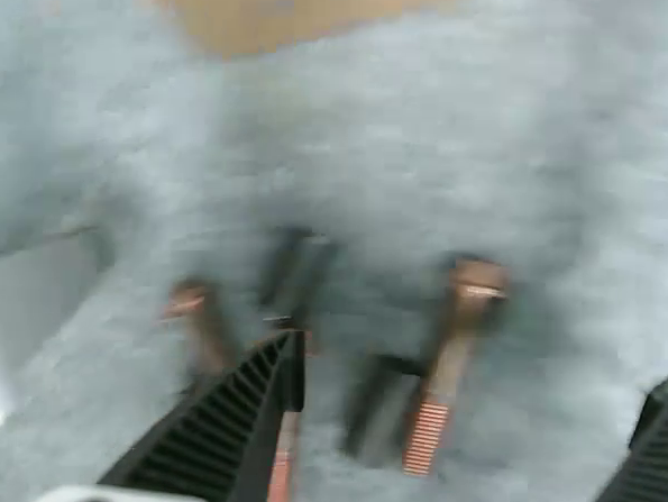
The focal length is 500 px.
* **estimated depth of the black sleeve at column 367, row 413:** 16.4 centimetres
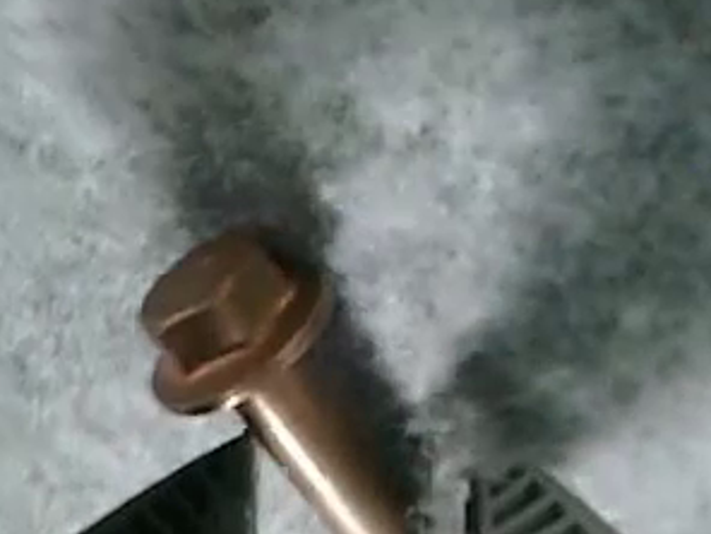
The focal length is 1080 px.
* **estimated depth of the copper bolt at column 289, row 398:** 11.0 centimetres
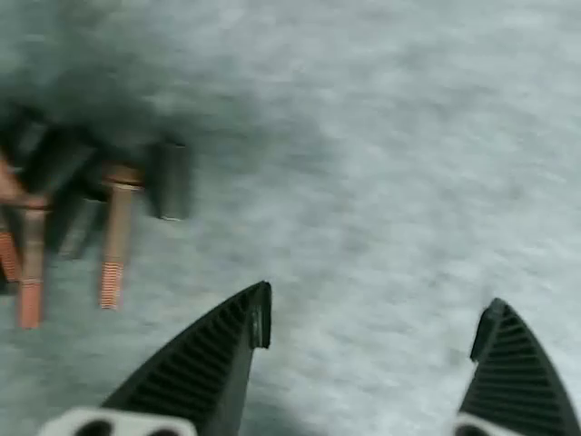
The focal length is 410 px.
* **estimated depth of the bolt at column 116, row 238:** 19.7 centimetres
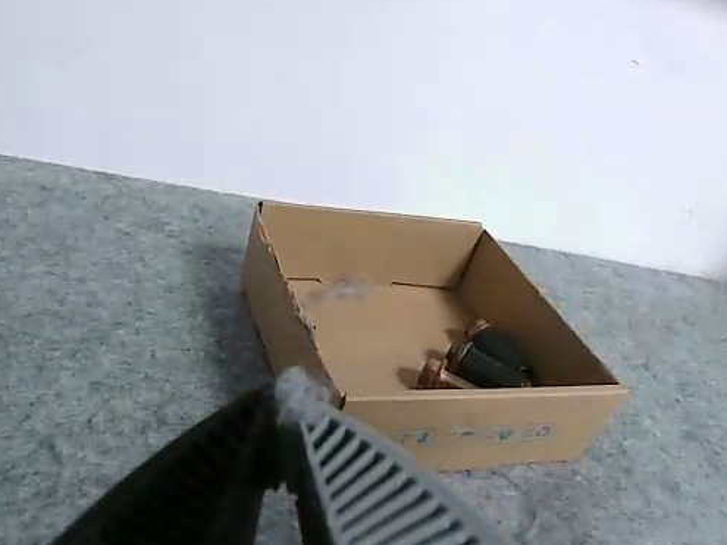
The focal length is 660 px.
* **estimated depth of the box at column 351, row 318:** 38.0 centimetres
